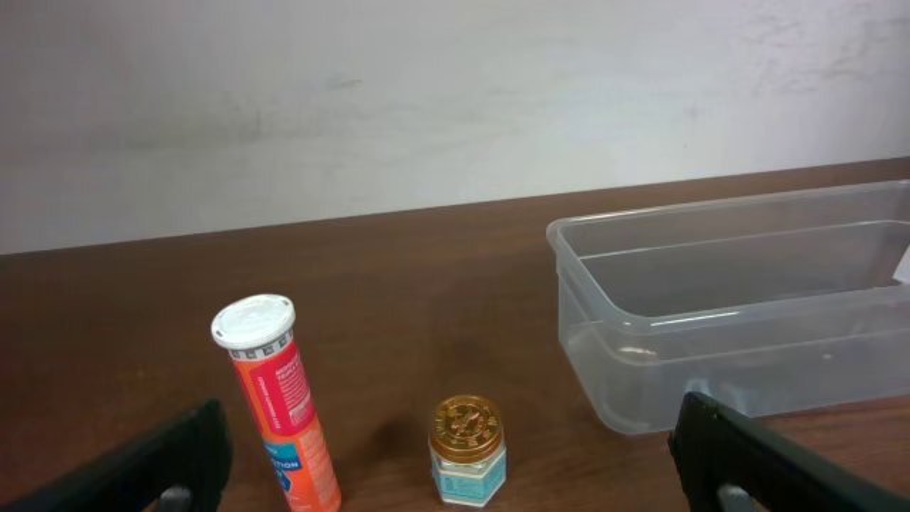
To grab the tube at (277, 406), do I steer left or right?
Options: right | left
left

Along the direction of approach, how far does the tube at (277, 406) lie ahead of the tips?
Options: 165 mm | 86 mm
86 mm

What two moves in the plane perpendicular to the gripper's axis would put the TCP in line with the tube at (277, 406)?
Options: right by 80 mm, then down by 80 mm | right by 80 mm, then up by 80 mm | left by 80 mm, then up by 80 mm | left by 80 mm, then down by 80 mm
left by 80 mm, then down by 80 mm

